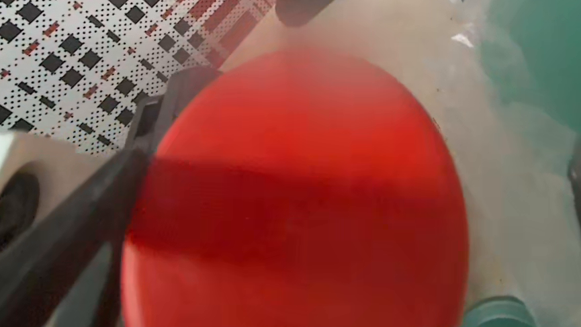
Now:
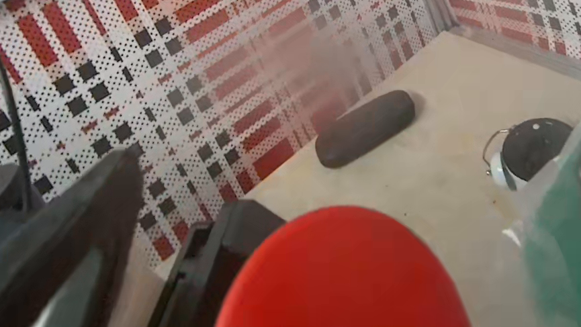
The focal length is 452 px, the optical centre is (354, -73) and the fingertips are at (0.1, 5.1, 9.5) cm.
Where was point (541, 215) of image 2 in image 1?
[492, 13]
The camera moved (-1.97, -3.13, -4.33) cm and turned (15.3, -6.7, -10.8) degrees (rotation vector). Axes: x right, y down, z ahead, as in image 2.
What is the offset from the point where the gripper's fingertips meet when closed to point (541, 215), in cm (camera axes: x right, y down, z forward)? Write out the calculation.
Same point in image 1: (492, 13)
Lens distortion: small, but non-square pixels can throw off triangulation
Depth ≈ 20.8 cm
Right of the camera ≈ 8.6 cm
Down from the camera ≈ 12.4 cm
Offset = (right, down, depth) - fingertips = (8.6, 12.4, 20.8) - (0.1, 5.1, 9.5) = (8.5, 7.3, 11.3) cm
Between the fingers? no
